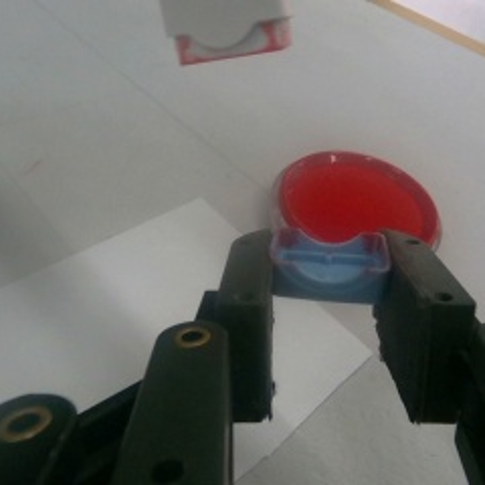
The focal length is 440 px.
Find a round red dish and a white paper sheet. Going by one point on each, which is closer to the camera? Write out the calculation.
Round red dish: at (348, 197), depth ~ 20.8 cm
White paper sheet: at (53, 336), depth ~ 14.9 cm
Compare the depths: 14.9 < 20.8
Answer: white paper sheet
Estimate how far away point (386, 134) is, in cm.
27.6
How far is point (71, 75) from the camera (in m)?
0.261
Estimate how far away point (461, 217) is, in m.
0.232
